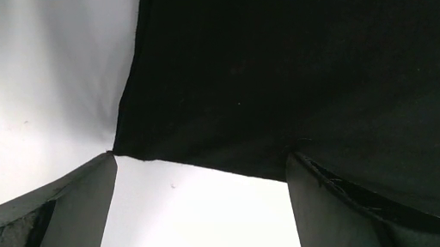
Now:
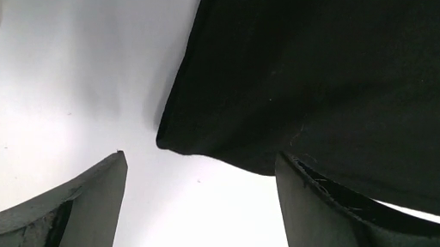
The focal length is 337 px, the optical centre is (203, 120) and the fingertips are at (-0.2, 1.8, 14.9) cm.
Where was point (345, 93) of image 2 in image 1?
[325, 89]
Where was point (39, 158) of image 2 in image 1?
[6, 166]
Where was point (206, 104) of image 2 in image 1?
[161, 107]
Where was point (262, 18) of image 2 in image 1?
[213, 8]
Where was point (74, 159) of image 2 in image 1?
[40, 166]
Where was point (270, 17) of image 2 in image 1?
[222, 7]
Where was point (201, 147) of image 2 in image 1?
[161, 151]
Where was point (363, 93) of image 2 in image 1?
[346, 87]
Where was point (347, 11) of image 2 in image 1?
out of view
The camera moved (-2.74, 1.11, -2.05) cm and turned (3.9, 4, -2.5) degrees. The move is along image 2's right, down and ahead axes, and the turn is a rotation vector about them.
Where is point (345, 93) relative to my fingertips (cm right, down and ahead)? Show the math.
Match in image 1: (325, 89)
Lens distortion: small
With the camera's turn undone = (325, 89) rotated by (-3.9, -4, 2.5) degrees = (299, 117)
Disparity in x = 299 − 345 = -46 px
Pixels from centre = 299 − 203 = 96 px
Depth = (focal length × move right − pixels from centre × move ahead) / disparity = (337 × (-2.74) − 96 × (-2.05)) / (-46) = (-923.38 − (-196.8)) / (-46) = -726.58 / (-46) = 15.8 cm
Right of the camera = (x − centre x) × depth / focal length = (345 − 203) × 15.8 / 337 = 6.7 cm
Down from the camera = (y − centre y) × depth / focal length = (93 − 120) × 15.8 / 337 = -1.3 cm
Offset = (right, down, depth) − fingertips = (6.7, -1.3, 15.8) − (-0.2, 1.8, 14.9) = (6.9, -3.1, 0.9) cm
If I closed now, would that point be between the fingertips? no
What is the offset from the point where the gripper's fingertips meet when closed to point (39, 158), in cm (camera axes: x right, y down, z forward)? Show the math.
Match in image 1: (6, 166)
Lens distortion: small
With the camera's turn undone = (6, 166) rotated by (-3.9, -4, 2.5) degrees = (-32, 183)
Disparity in x = -32 − 39 = -71 px
Pixels from centre = -32 − 203 = -235 px
Depth = (focal length × move right − pixels from centre × move ahead) / disparity = (337 × (-2.74) − (-235) × (-2.05)) / (-71) = (-923.38 − 481.75) / (-71) = -1405.13 / (-71) = 19.8 cm
Right of the camera = (x − centre x) × depth / focal length = (39 − 203) × 19.8 / 337 = -9.6 cm
Down from the camera = (y − centre y) × depth / focal length = (158 − 120) × 19.8 / 337 = 2.2 cm
Offset = (right, down, depth) − fingertips = (-9.6, 2.2, 19.8) − (-0.2, 1.8, 14.9) = (-9.4, 0.4, 4.9) cm
If I closed now, would that point be between the fingertips? no
